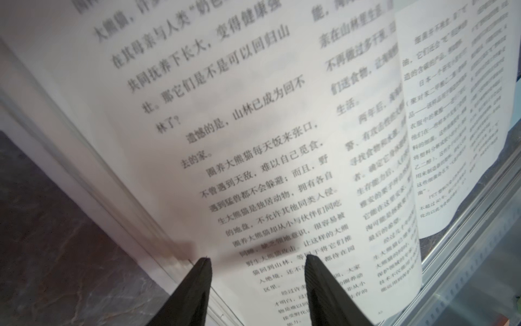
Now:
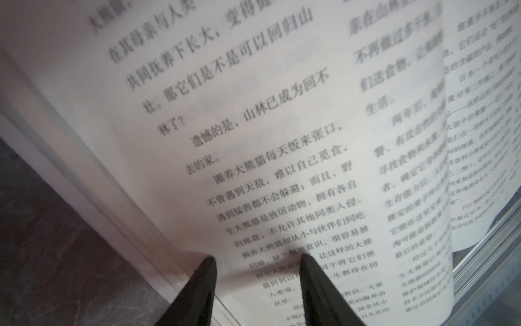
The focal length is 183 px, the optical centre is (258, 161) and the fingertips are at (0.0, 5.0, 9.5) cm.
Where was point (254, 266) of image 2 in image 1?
[244, 254]
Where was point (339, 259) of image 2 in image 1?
[321, 245]
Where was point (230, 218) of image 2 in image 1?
[221, 209]
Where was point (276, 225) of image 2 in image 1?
[263, 214]
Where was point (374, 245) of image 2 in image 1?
[350, 230]
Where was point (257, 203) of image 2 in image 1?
[245, 194]
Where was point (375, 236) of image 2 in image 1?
[351, 222]
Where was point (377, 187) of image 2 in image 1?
[349, 177]
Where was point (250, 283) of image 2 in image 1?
[240, 270]
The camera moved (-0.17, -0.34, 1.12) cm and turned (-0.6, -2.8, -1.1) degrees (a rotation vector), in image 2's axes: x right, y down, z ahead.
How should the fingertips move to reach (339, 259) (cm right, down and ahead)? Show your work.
Same point in image 1: (321, 245)
Lens distortion: small, but non-square pixels can throw off triangulation
Depth by eye ≈ 9.2 cm
Right of the camera ≈ 4.1 cm
Down from the camera ≈ 4.6 cm
From the fingertips = (right, down, depth) − fingertips = (4.1, 4.6, 9.2) − (0.0, 5.0, 9.5) = (4.1, -0.4, -0.3) cm
Would closing now pinch that exact spot? maybe
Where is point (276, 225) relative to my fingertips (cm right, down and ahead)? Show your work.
Same point in image 1: (263, 214)
Lens distortion: small
With the camera's turn undone = (263, 214) rotated by (0.6, 2.8, 1.1) degrees = (271, 212)
Disparity in y = 212 − 225 = -13 px
Pixels from centre = 212 − 161 = 51 px
Depth = (focal length × move down − pixels from centre × move ahead) ÷ disparity = (183 × (-0.34) − 51 × 1.12) ÷ (-13) = (-62.22 − 57.12) ÷ (-13) = -119.34 ÷ (-13) = 9.2 cm
Right of the camera ≈ 0.9 cm
Down from the camera ≈ 3.0 cm
From the fingertips = (right, down, depth) − fingertips = (0.9, 3.0, 9.2) − (0.0, 5.0, 9.5) = (0.9, -2.0, -0.3) cm
Would closing now pinch that exact spot? no
